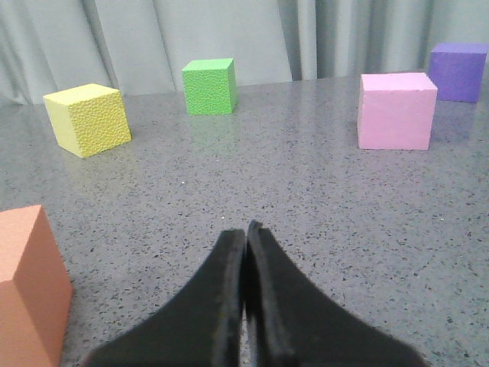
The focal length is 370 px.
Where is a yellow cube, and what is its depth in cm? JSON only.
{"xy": [87, 119], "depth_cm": 39.5}
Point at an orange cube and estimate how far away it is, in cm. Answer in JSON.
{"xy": [27, 283], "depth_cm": 16.6}
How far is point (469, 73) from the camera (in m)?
0.45
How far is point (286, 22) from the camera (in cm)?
60.3
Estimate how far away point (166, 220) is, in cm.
28.7
